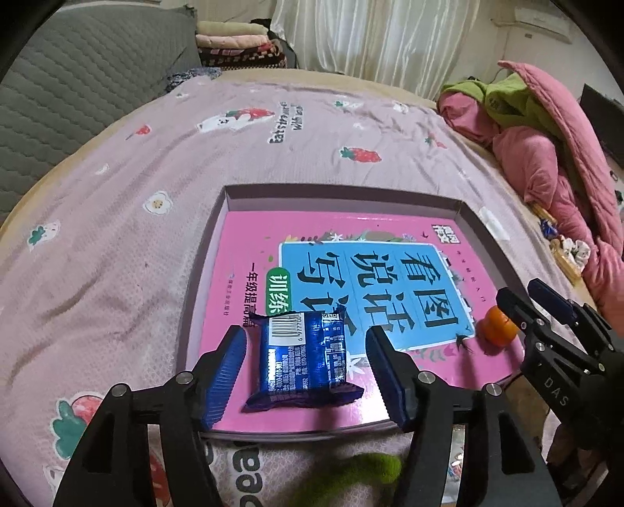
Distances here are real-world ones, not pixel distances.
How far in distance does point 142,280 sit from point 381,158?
1.287 feet

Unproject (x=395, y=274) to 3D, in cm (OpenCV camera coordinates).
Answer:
(7.9, 0.6, 20.9)

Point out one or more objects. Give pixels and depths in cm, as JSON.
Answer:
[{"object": "pink book", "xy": [242, 281], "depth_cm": 19.2}, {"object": "shallow box", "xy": [343, 195], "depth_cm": 25.6}, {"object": "mauve strawberry-print bedspread", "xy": [234, 129], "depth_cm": 37.6}, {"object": "blue snack packet", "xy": [302, 361], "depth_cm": 12.8}]

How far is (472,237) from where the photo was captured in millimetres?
251

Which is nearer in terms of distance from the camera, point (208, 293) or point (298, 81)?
point (208, 293)

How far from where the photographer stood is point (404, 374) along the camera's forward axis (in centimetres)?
7.4

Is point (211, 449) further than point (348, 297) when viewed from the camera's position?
No

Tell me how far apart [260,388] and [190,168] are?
0.967 ft

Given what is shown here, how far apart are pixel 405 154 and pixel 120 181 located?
49.5 cm

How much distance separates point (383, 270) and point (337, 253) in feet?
0.15

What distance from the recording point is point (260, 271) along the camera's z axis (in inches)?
7.90

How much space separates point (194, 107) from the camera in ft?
1.49

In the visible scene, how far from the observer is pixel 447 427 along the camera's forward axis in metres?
0.05

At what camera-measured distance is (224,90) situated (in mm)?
575

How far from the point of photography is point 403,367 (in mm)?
78

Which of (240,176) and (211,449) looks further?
(240,176)

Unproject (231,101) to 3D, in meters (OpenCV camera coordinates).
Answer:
(-0.197, -0.428, 0.491)

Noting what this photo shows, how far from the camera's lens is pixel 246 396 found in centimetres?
13.2
